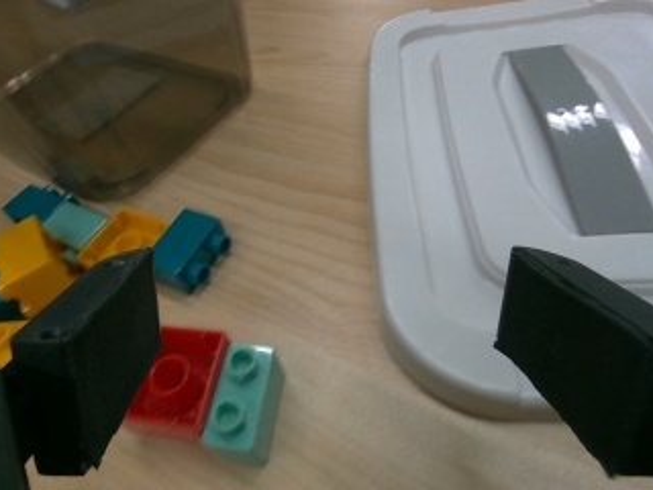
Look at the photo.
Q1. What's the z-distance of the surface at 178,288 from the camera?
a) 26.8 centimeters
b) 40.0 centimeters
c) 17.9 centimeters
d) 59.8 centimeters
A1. c) 17.9 centimeters

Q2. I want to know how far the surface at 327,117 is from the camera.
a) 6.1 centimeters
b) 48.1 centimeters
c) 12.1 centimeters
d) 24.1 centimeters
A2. d) 24.1 centimeters

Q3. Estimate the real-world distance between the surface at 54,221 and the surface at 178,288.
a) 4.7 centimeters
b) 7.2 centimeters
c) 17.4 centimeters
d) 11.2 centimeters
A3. b) 7.2 centimeters

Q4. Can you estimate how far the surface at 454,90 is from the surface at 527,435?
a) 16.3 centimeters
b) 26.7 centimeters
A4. a) 16.3 centimeters

